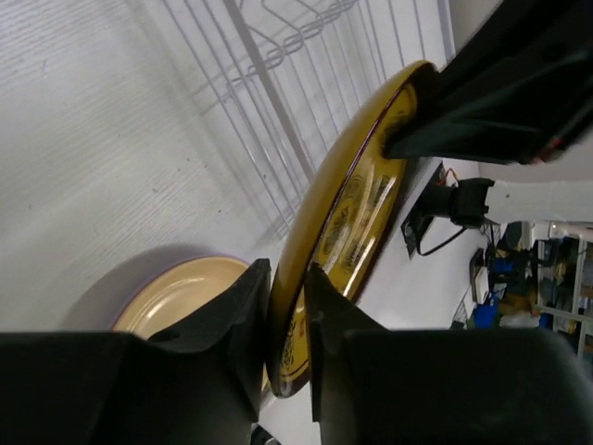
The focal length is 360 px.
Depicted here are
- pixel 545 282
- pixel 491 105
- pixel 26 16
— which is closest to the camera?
pixel 491 105

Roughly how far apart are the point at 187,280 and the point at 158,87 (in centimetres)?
17.3

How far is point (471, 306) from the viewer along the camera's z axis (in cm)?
108.8

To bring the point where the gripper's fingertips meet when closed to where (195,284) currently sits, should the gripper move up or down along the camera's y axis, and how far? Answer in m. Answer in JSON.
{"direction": "down", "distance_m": 0.038}

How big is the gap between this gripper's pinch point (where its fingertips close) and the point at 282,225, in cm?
29.7

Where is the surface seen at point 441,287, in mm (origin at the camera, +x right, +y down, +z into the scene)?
(350, 148, 889)

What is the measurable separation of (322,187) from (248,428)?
7.7 cm

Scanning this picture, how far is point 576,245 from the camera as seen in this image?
3.887m

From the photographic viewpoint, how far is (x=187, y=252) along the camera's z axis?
354 mm

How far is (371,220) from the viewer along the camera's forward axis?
0.217 m

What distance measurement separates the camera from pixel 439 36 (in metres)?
0.675

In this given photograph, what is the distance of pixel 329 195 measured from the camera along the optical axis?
0.393 feet

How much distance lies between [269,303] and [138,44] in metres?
0.265

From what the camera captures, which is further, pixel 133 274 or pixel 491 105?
pixel 133 274

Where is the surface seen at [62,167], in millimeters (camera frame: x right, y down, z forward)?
(-174, -44, 265)

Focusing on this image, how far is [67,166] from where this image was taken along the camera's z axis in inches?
10.49

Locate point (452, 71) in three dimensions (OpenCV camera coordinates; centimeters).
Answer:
(7.3, -7.4, 17.1)

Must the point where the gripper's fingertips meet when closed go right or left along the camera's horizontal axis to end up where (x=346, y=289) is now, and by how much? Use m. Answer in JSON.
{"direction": "right", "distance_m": 0.035}

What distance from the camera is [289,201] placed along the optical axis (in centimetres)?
44.9

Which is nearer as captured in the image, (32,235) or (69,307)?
(32,235)

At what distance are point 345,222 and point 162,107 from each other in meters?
0.210

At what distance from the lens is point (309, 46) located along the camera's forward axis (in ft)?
1.411

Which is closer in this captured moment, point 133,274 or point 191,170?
point 133,274

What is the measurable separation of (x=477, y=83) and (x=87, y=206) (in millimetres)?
278

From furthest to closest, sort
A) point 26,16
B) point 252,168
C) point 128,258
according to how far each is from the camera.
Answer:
point 252,168 > point 128,258 > point 26,16

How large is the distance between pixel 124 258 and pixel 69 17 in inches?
7.24

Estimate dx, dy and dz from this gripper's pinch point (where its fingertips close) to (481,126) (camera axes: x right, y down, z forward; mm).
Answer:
(99, -68, 35)
